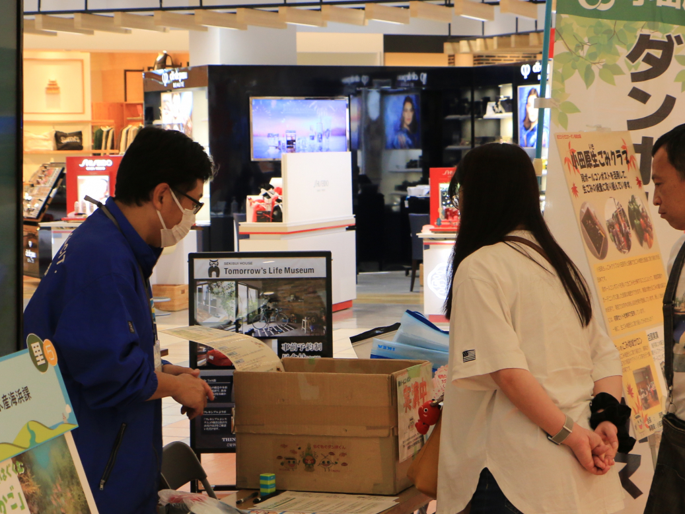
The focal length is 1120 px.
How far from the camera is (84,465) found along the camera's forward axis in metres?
2.47

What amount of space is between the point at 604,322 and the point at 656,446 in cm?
113

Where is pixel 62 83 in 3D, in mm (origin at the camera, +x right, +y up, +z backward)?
(-4715, 2918, -18906)

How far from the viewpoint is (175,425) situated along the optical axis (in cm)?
675

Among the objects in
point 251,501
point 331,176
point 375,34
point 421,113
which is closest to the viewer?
point 251,501

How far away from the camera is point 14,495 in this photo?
5.14ft

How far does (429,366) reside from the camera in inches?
113

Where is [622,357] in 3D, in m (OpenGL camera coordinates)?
(0.81, -0.29, -3.26)

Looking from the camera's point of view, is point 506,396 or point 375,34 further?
point 375,34

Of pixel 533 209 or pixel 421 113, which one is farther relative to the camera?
pixel 421 113

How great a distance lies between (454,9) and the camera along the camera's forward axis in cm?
1393

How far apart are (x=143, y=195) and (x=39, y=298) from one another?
32 centimetres

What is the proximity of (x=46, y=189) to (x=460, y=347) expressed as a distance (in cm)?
1040

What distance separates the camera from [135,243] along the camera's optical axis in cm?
250

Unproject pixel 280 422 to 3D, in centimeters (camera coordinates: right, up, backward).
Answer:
(-15, -40, -271)

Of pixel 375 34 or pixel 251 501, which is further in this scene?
pixel 375 34

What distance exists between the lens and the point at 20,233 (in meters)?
2.10

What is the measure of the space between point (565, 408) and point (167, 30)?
41.5 ft

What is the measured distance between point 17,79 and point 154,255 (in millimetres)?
619

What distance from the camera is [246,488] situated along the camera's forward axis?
2765 mm

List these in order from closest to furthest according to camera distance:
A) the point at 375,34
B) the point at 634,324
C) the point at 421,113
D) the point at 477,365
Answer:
the point at 477,365
the point at 634,324
the point at 421,113
the point at 375,34

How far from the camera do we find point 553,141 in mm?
3362

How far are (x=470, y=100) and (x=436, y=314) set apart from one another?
20.0 ft
